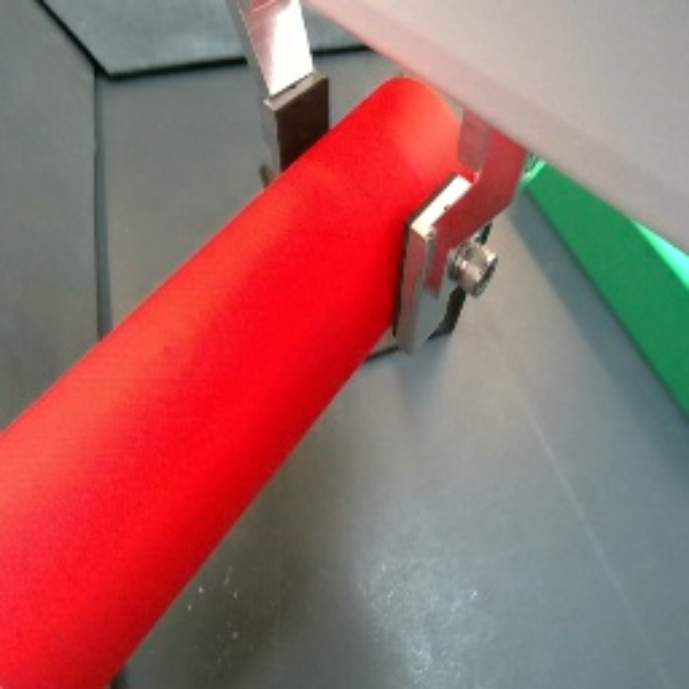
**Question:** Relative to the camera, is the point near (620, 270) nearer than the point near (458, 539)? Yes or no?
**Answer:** No

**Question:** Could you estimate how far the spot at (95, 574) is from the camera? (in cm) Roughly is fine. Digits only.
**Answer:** 9

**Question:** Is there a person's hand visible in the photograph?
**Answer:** No, no hand is visible.

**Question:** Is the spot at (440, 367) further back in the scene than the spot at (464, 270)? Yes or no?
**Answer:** Yes

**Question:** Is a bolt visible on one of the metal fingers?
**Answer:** Yes, one is visible.

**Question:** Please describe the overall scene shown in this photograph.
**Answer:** A smooth red cylindrical object extends diagonally from the lower left toward two metal gripper fingers with dark pads. Beneath it is a dark grey surface with visible seams, and a green object appears at the right. A pale, smooth part covers the upper right corner.

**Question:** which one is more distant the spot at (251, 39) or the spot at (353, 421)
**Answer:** spot at (353, 421)

